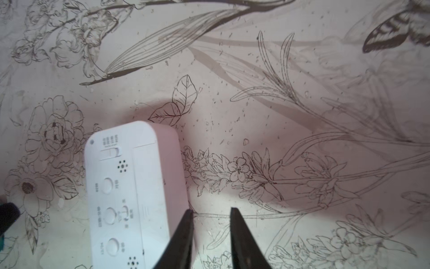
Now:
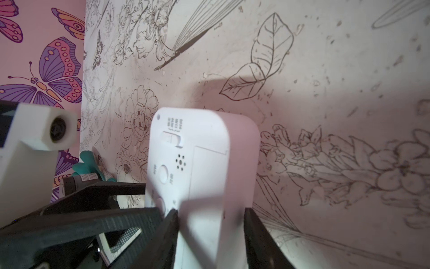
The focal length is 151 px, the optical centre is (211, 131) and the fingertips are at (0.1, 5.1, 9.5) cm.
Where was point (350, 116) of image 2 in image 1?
[221, 144]
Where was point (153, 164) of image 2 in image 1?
[95, 183]
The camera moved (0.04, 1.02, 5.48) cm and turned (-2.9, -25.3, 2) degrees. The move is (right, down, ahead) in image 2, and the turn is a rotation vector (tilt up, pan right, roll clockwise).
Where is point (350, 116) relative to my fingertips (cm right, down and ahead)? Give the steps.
Same point in image 1: (221, 144)
Lens distortion: small
Corrected for the turn = (221, 144) rotated by (2.9, 25.3, -2) degrees = (295, 136)
Disparity in x = 295 - 350 = -55 px
Pixels from centre = 295 - 211 = 84 px
Depth = (focal length * move right - pixels from centre * move ahead) / disparity = (151 * 0.04 - 84 * 5.48) / (-55) = (6.04 - 460.32) / (-55) = -454.28 / (-55) = 8.3 cm
Right of the camera = (x - centre x) * depth / focal length = (350 - 211) * 8.3 / 151 = 7.6 cm
Down from the camera = (y - centre y) * depth / focal length = (116 - 131) * 8.3 / 151 = -0.8 cm
Offset = (right, down, depth) - fingertips = (7.6, -0.8, 8.3) - (0.1, 5.1, 9.5) = (7.5, -5.9, -1.2) cm
Between the fingers? no
